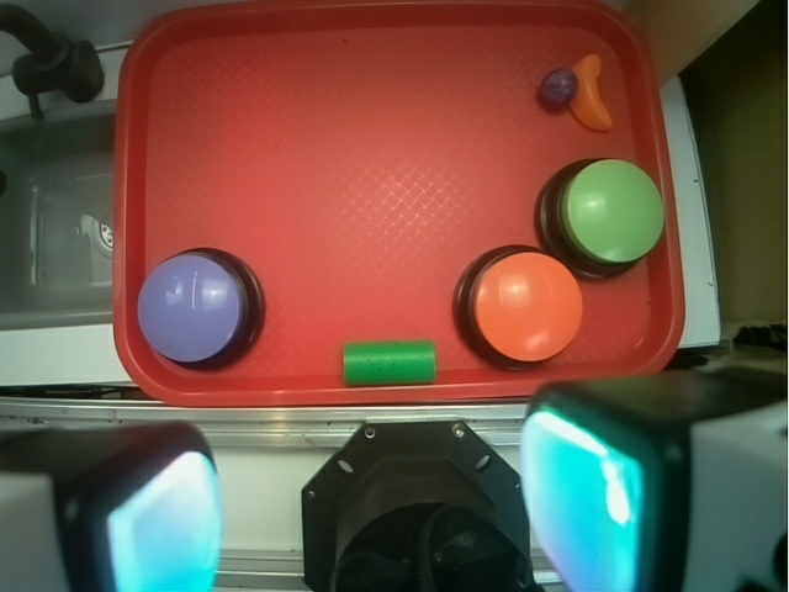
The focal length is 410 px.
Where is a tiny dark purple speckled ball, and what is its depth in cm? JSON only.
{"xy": [560, 88], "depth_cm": 28.6}
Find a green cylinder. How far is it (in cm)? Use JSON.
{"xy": [388, 363], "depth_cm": 27.0}
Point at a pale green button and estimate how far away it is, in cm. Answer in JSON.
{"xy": [609, 211], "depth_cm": 26.6}
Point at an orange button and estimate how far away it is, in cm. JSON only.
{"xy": [528, 306], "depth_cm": 26.2}
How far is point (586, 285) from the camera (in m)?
0.30
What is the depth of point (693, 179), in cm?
31.0
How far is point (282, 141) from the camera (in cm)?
30.2
